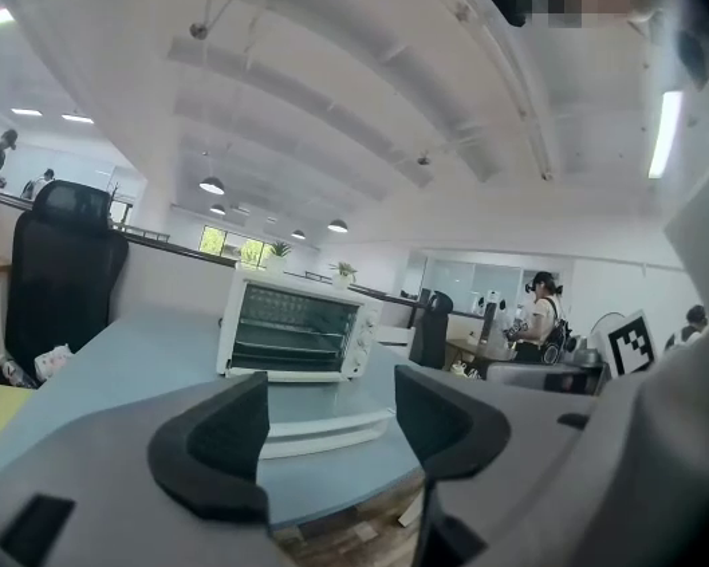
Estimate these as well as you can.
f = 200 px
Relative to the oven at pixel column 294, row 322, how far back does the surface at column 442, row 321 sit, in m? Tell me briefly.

Around 0.86 m deeper.

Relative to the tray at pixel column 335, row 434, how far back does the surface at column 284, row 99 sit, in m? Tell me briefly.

Around 2.01 m deeper.

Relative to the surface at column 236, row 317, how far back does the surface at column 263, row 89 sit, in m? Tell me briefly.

Around 1.71 m deeper.

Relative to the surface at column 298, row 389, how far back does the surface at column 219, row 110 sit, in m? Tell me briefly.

Around 1.86 m deeper.

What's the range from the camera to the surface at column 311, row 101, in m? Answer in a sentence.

It's 2.40 m away.

